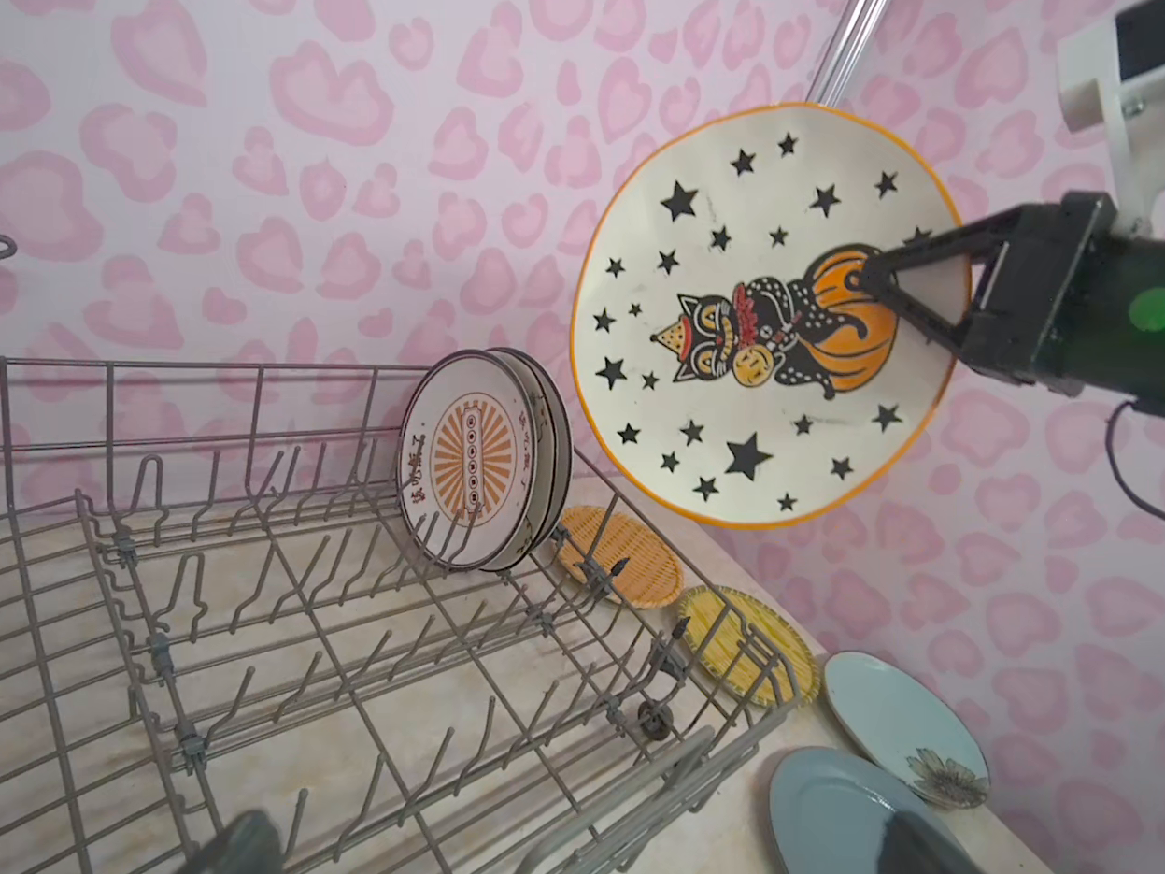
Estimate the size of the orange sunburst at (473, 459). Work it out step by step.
Physical span ≈ 12.0 cm
Endpoints: (473, 394), (473, 525)
Span in the image = 525 − 394 = 131 px
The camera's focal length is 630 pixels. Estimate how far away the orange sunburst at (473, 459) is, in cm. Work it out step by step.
Depth = focal length × physical span / span in the image = 630 × 12.0 / 131 = 57.7 cm
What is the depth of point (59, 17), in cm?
41.4
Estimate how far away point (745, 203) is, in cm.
36.2
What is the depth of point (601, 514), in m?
0.852
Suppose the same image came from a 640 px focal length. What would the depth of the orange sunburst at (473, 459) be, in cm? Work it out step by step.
Depth = focal length × physical span / span in the image = 640 × 12.0 / 131 = 58.6 cm
